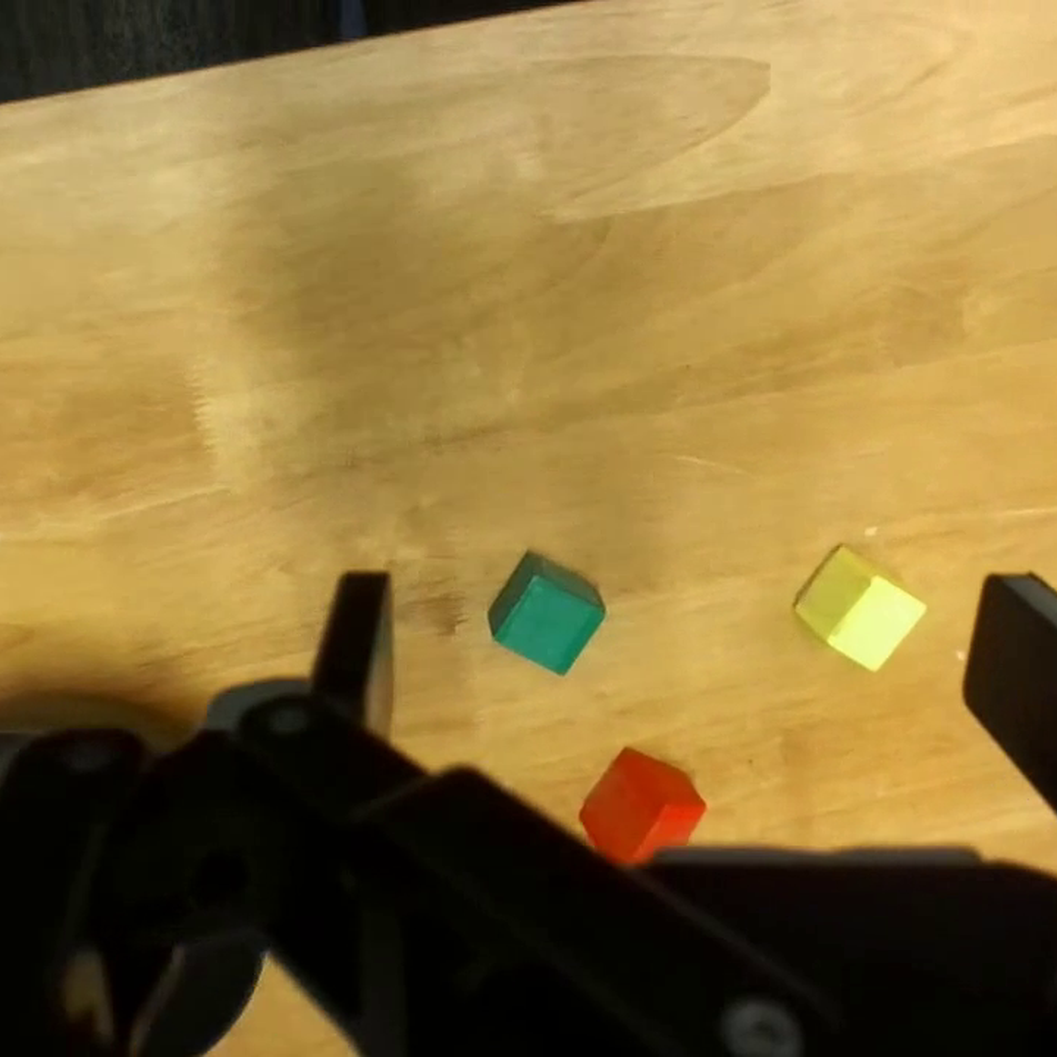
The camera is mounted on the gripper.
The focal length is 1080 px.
To check whether a tray fits between them, you run a ruler from the yellow block located at (858, 611) toward the orange block located at (642, 809). Which way in the picture does it point, right or left?
left
If a robot asked for the leftmost of the orange block located at (642, 809) and the yellow block located at (858, 611) picked the orange block located at (642, 809), did it make a mistake?
no
